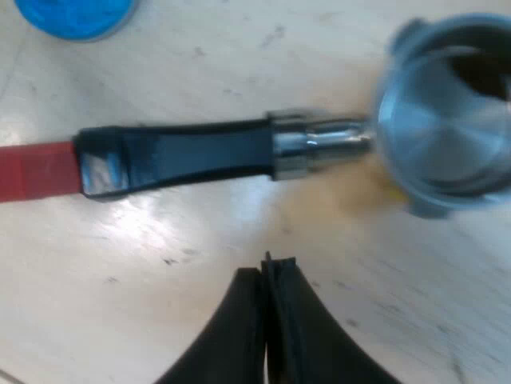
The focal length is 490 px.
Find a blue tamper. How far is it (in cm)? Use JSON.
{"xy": [75, 16], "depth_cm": 18.5}
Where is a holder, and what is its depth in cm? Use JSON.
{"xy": [199, 152], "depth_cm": 17.5}
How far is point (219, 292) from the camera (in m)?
0.205
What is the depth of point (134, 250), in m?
0.207
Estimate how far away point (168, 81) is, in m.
0.198
